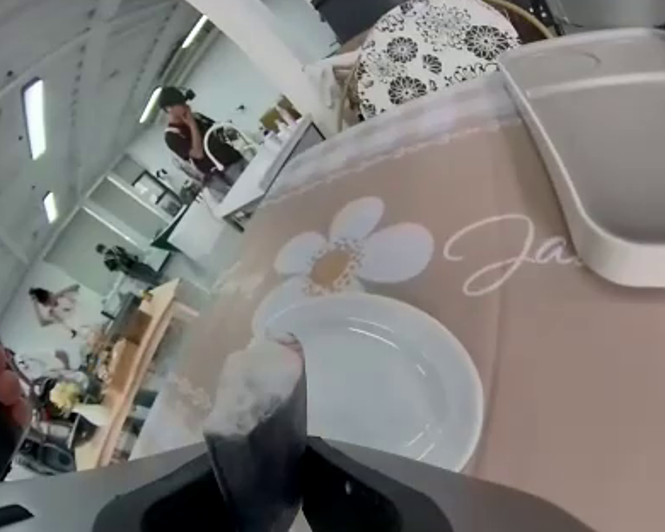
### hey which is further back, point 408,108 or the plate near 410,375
point 408,108

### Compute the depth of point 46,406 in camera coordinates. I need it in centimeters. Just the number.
78.3

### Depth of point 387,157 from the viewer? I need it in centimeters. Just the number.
29.5

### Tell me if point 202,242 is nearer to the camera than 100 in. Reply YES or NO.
NO

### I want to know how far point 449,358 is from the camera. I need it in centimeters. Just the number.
11.7

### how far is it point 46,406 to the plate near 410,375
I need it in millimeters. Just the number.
1976

